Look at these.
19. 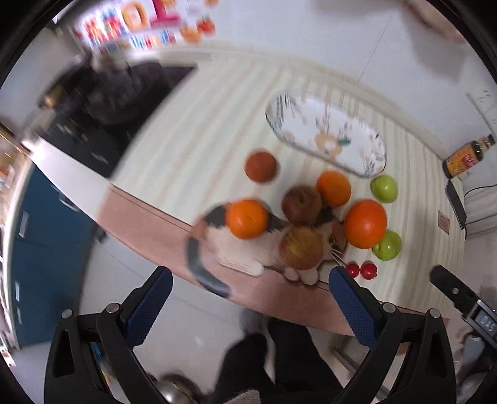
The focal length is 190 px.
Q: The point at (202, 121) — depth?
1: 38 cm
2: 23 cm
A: 1
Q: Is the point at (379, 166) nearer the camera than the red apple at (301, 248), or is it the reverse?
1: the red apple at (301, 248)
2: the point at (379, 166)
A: 1
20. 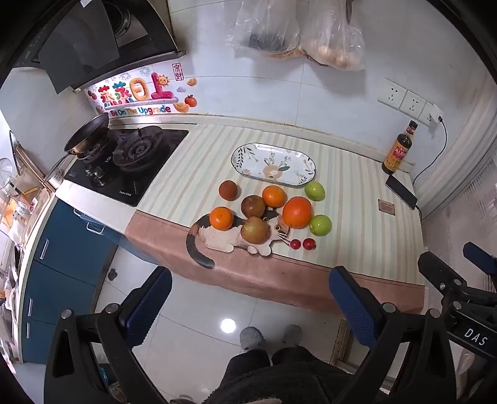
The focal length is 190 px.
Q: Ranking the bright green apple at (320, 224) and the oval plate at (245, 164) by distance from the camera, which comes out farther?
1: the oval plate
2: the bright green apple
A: 1
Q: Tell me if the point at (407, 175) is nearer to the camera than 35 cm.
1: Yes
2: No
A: 2
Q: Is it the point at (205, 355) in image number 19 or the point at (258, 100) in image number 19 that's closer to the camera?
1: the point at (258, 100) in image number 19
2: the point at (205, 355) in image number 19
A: 1
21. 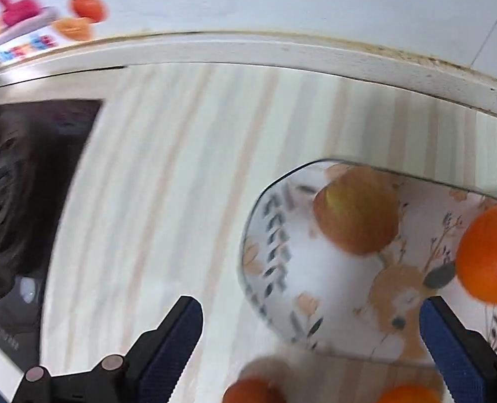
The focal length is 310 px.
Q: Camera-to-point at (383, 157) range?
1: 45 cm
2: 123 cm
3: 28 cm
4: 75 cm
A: 3
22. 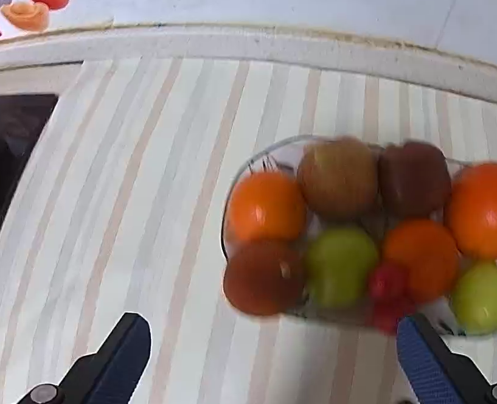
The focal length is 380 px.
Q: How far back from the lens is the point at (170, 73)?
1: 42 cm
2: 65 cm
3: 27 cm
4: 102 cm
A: 1
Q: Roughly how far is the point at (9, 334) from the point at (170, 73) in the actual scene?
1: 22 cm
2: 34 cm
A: 2
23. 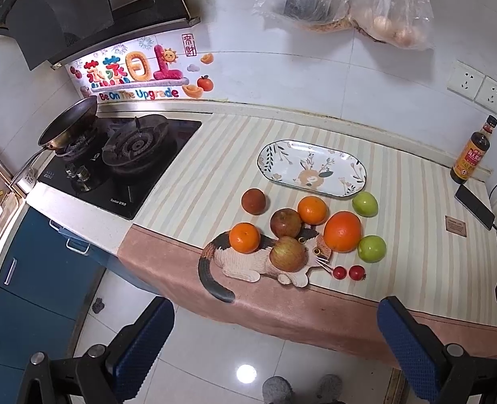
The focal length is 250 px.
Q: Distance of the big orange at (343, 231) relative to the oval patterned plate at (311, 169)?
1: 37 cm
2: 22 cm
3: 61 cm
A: 2
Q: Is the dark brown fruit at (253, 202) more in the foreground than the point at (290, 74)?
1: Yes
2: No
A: 1
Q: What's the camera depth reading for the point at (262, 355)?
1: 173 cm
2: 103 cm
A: 2
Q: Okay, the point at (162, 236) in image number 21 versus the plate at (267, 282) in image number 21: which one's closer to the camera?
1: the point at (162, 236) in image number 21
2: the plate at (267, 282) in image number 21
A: 2
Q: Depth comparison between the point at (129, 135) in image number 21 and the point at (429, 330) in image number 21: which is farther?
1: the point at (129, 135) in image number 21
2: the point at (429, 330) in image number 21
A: 1
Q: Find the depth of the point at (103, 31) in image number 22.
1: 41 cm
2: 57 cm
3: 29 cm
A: 1
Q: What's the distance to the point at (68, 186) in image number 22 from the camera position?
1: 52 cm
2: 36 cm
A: 2
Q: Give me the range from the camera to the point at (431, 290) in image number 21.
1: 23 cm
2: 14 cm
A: 1
